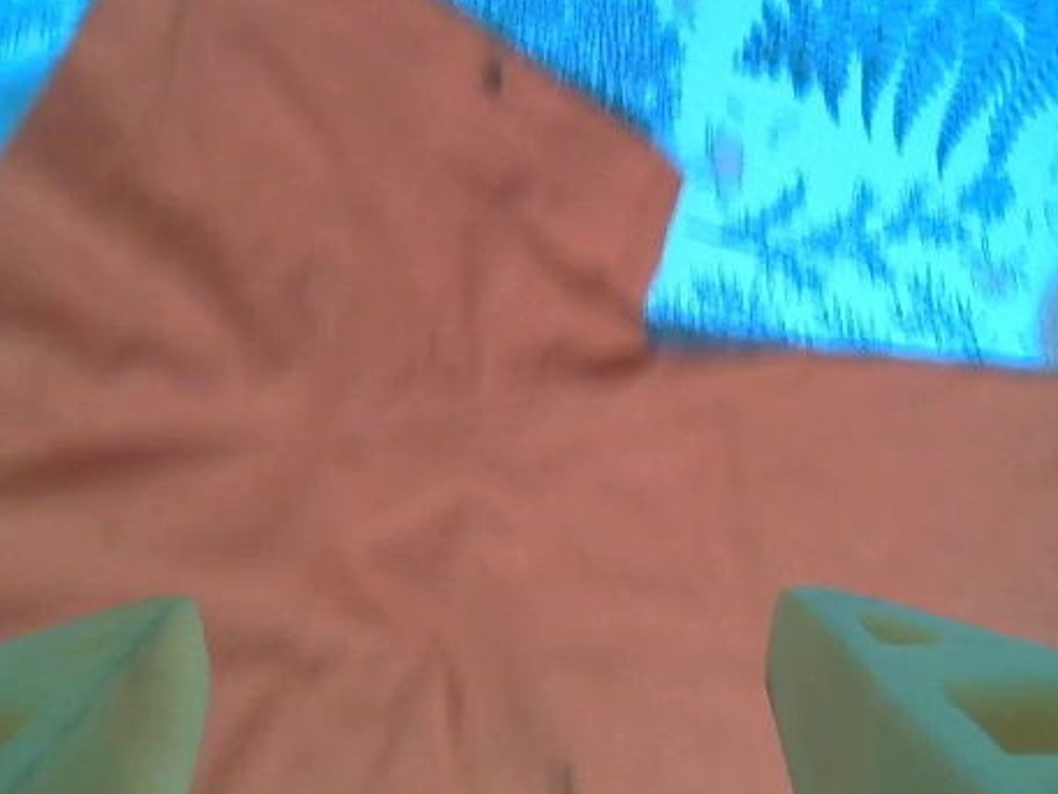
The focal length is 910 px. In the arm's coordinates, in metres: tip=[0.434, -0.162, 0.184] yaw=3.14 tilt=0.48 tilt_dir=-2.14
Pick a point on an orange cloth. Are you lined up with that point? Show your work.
Orange cloth: at (274, 346)
Spot straight below the gripper: (323, 400)
Error right in the image: about -0.013 m
Error up in the image: about 0.016 m
Image right, in the arm's axes = (cos(yaw), sin(yaw)) = (cos(3.14), sin(3.14)) = (-1.000, 0.002)
Image up, in the arm's axes = (-sin(yaw), cos(yaw)) = (-0.002, -1.000)
Move = error right * image right + error up * image up = -0.013 * (-1.000, 0.002) + 0.016 * (-0.002, -1.000) = (0.013, -0.016) m
Target = tip + move = (0.434, -0.162) + (0.013, -0.016) = (0.447, -0.178) m
Distance to move = sqrt(0.013^2 + (-0.016)^2) = 0.021 m
Lined up (within 0.02 m)? 0.021 >= 0.02, so no
